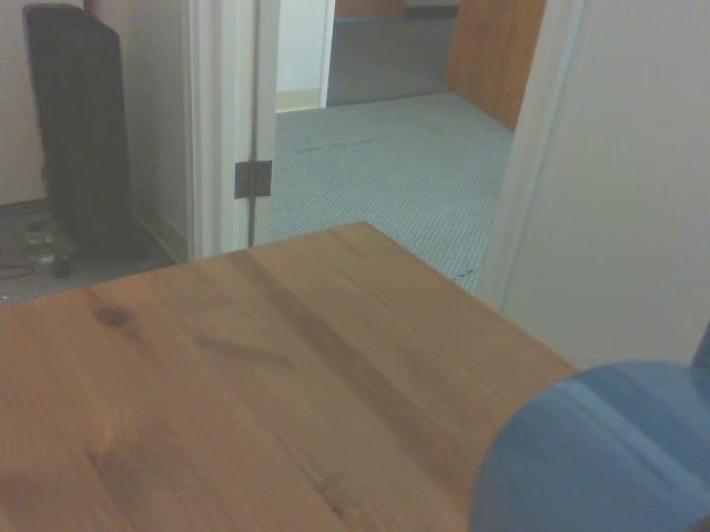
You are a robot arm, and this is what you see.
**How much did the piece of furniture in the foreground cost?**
Can't tell from the photo.

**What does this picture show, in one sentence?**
It shows the corner of a wooden tabletop in front of an open doorway, with a rounded blue object at the lower right.

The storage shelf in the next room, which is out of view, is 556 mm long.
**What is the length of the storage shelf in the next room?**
The storage shelf is 556 mm long.

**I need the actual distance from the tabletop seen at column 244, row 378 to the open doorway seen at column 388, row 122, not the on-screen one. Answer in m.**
2.669

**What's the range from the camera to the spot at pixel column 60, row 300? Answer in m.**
0.485

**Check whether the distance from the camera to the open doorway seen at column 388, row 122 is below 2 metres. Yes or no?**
no

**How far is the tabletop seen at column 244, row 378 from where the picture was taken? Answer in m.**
0.436

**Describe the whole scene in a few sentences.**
A wooden surface with visible grain and a dark knot fills the foreground, and part of a smooth blue object is at the lower right. Behind it, a doorway with a pale frame and a metal hinge leads to a carpeted floor and another opening beyond. A tall dark object stands on the floor at the left.

